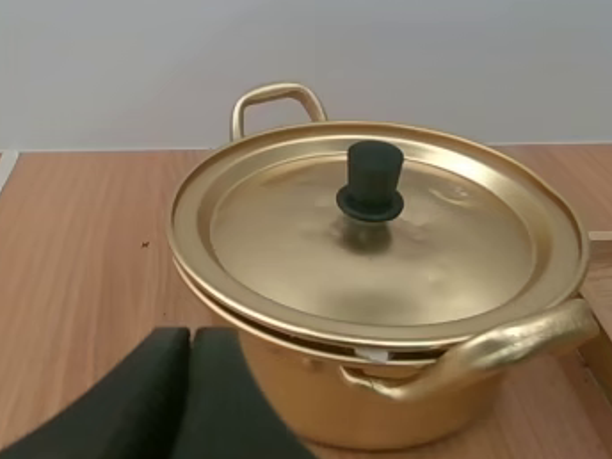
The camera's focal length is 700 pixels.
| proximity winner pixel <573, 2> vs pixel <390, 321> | pixel <390, 321> |
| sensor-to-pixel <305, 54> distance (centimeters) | 46.0 |
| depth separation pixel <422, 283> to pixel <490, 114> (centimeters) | 24.5 |
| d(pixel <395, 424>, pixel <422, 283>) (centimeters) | 5.4 |
